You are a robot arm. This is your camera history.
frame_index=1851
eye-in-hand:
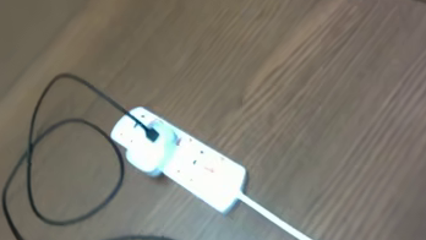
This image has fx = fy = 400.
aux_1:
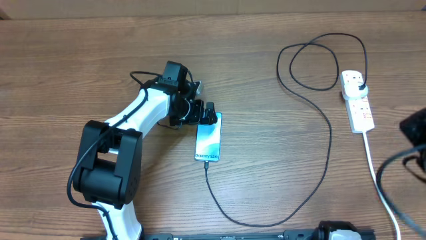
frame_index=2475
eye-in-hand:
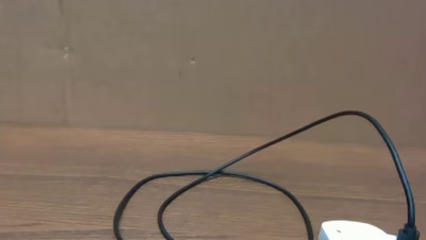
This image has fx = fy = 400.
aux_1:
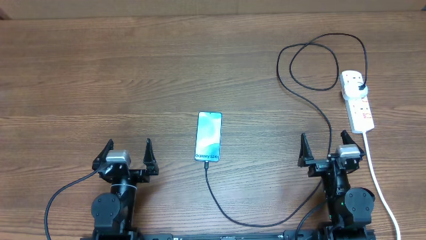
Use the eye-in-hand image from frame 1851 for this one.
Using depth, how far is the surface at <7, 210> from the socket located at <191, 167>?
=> About 307 millimeters.
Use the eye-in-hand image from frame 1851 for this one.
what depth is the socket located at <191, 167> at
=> Looks like 533 millimeters.
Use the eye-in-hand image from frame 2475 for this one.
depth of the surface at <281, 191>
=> It's 496 millimeters away.
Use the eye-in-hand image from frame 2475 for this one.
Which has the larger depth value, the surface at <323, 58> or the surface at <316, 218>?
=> It would be the surface at <323, 58>.
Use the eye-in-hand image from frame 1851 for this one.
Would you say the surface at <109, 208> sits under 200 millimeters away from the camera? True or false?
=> False
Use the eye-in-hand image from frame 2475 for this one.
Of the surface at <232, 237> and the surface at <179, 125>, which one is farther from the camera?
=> The surface at <179, 125> is more distant.
